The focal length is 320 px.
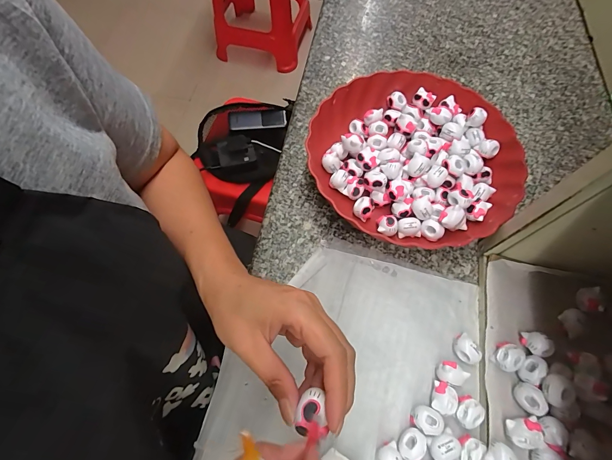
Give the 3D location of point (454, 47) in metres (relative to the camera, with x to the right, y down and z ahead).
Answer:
(0.239, -0.295, 0.510)

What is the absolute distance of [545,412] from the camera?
265mm

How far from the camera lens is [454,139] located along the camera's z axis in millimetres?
380

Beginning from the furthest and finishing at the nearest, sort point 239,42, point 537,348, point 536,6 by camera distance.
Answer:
point 239,42 > point 536,6 > point 537,348

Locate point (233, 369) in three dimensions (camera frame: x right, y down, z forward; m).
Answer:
(-0.070, 0.134, 0.305)

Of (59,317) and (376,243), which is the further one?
(376,243)

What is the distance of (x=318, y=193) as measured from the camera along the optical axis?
0.39 metres

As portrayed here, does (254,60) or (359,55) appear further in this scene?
(254,60)

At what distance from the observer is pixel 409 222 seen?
1.145 feet

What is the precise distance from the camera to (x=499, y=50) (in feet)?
1.67

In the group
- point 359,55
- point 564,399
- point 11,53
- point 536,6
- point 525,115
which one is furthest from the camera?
point 536,6

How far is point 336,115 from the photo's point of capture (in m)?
0.41

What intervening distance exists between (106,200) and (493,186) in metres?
0.39

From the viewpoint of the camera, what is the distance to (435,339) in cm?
31.5

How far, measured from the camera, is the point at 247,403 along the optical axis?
291mm

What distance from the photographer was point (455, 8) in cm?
55.4

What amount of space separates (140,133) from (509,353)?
372 millimetres

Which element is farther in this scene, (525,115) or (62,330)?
(525,115)

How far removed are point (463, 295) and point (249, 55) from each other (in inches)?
62.80

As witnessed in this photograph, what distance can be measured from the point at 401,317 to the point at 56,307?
0.28 m

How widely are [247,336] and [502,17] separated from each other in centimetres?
67.1

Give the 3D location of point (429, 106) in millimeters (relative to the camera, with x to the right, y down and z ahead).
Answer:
(163, -162, 415)

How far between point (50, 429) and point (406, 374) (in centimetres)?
27.0
